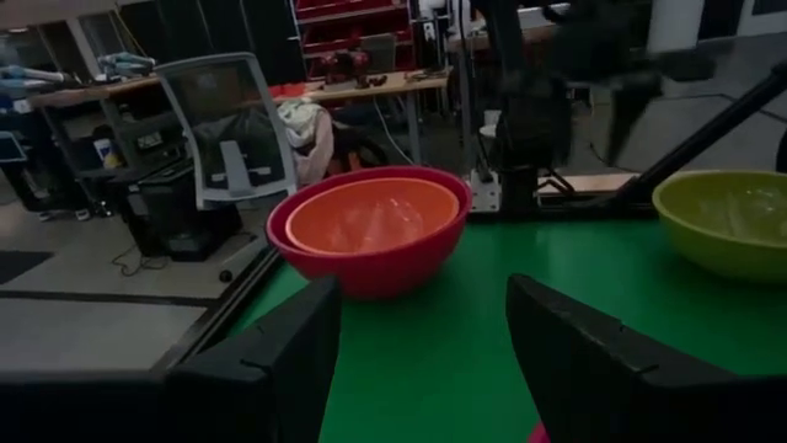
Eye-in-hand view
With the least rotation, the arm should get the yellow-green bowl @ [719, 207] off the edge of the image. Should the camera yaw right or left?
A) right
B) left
B
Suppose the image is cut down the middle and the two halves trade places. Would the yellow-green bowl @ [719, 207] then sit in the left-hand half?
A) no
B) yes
B
